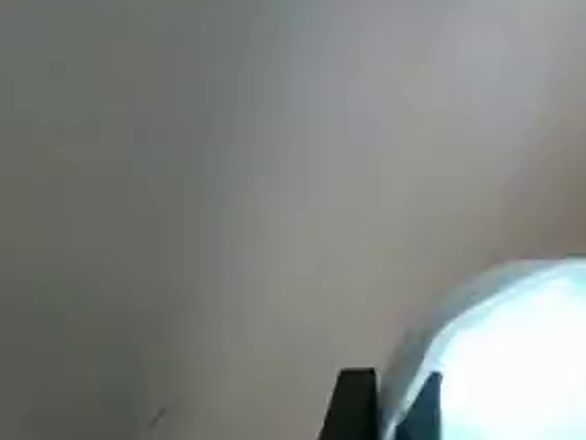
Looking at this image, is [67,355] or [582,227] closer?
[67,355]

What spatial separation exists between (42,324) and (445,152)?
8.66 inches

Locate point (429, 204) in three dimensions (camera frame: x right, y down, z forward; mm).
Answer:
(78, -9, 456)

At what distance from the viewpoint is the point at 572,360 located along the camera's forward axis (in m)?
0.148

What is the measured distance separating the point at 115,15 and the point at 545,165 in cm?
26.5

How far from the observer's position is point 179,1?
1.131 feet

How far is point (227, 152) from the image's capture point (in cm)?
39.3

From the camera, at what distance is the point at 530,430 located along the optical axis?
0.154m

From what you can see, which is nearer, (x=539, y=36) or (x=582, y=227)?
(x=539, y=36)

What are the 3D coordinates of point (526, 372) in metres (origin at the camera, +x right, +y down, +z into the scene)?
(0.043, 0.029, 0.148)

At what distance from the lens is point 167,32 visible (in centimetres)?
35.1

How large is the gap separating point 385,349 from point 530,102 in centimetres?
17.9

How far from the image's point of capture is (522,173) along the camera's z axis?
0.468m

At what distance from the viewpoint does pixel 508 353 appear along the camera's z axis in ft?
0.477

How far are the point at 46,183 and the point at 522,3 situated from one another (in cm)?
24.5

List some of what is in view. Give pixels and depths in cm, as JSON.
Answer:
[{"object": "crucible", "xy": [533, 358], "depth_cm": 14.7}]

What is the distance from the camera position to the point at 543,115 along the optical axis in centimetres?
44.9

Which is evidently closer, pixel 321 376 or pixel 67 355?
pixel 67 355
